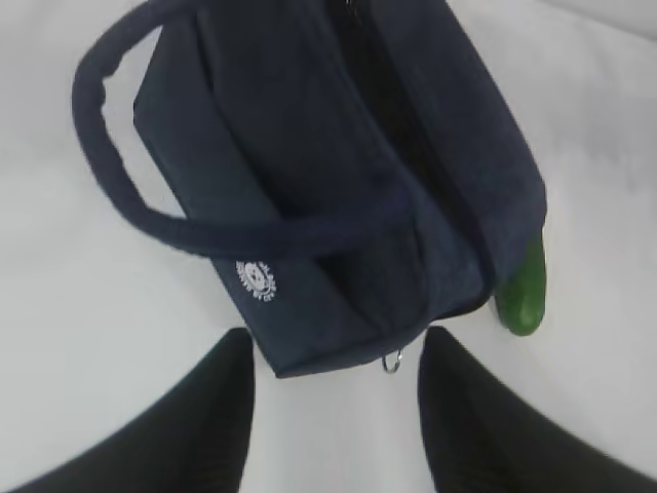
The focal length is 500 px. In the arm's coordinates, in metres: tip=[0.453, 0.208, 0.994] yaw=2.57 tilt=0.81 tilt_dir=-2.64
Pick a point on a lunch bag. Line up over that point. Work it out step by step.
Lunch bag: at (336, 144)
Spot straight below the gripper: (162, 390)
Error right in the picture ≈ 0.030 m
Error up in the picture ≈ 0.099 m
Picture right, in the arm's axes = (cos(yaw), sin(yaw)) = (cos(2.57), sin(2.57)) = (-0.841, 0.541)
Picture up, in the arm's axes = (-sin(yaw), cos(yaw)) = (-0.541, -0.841)
Move = error right × picture right + error up × picture up = 0.030 × (-0.841, 0.541) + 0.099 × (-0.541, -0.841) = (-0.079, -0.067) m
Target = tip + move = (0.453, 0.208) + (-0.079, -0.067) = (0.374, 0.141) m
Distance to move = √((-0.079)² + (-0.067)²) = 0.104 m
Lined up to begin with (within 0.02 m)? 0.104 ≥ 0.02, so no
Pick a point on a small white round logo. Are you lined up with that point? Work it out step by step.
Small white round logo: at (257, 276)
Spot straight below the gripper: (162, 390)
Error right in the picture ≈ 0.037 m
Error up in the picture ≈ 0.065 m
Picture right, in the arm's axes = (cos(yaw), sin(yaw)) = (cos(2.57), sin(2.57)) = (-0.841, 0.541)
Picture up, in the arm's axes = (-sin(yaw), cos(yaw)) = (-0.541, -0.841)
Move = error right × picture right + error up × picture up = 0.037 × (-0.841, 0.541) + 0.065 × (-0.541, -0.841) = (-0.066, -0.035) m
Target = tip + move = (0.453, 0.208) + (-0.066, -0.035) = (0.387, 0.173) m
Distance to move = √((-0.066)² + (-0.035)²) = 0.075 m
Lined up (within 0.02 m)? 0.075 ≥ 0.02, so no
